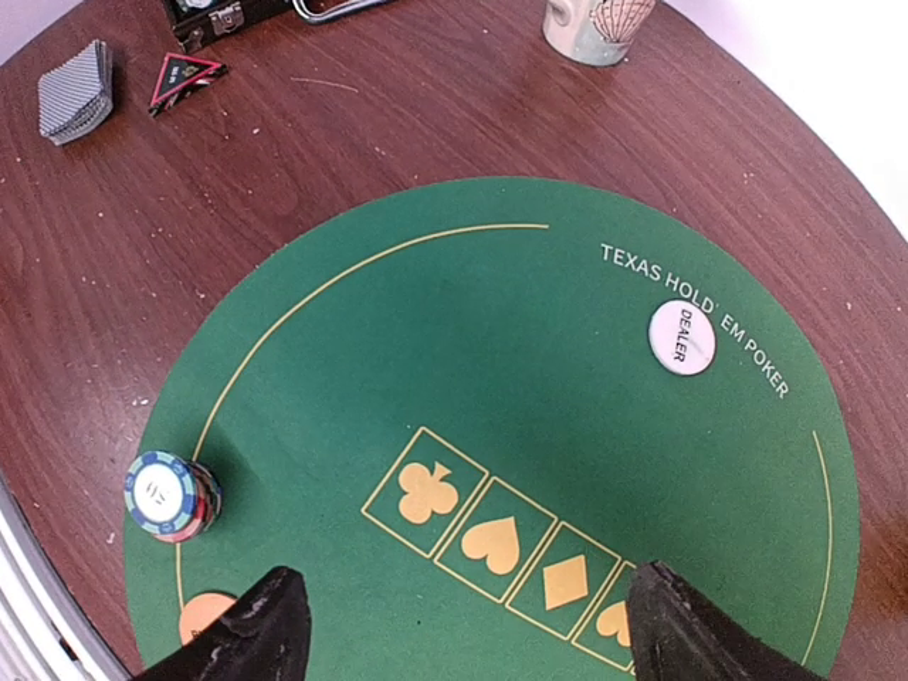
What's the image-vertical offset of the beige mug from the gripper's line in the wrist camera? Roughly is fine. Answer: 7 in up
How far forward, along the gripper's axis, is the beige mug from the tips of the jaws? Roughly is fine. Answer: Around 12 in
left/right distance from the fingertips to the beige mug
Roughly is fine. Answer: 4 in right
